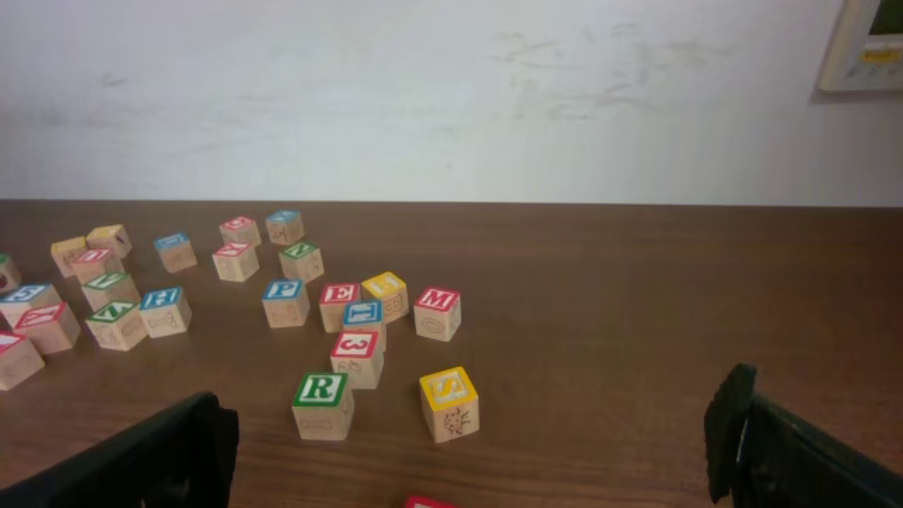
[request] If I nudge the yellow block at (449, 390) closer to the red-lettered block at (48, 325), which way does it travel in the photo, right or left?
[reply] left
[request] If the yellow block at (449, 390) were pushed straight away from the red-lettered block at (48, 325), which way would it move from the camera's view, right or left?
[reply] right
